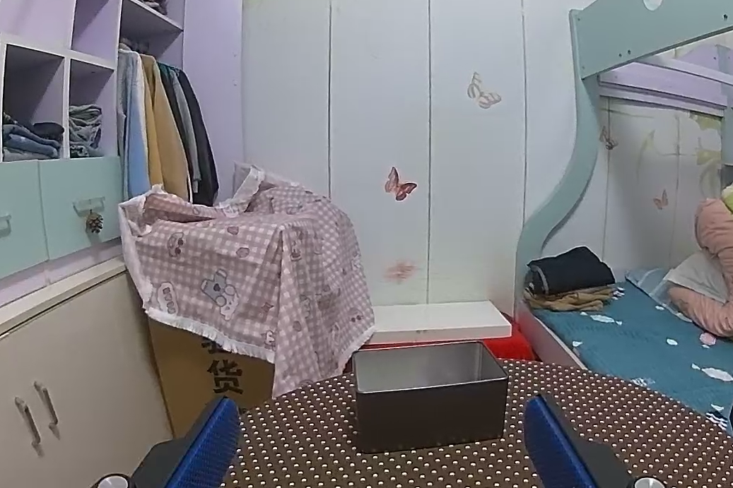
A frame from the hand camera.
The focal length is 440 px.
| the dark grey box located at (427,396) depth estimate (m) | 0.387 |
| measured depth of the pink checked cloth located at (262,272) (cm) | 100.0 |
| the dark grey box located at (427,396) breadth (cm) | 14.3 |
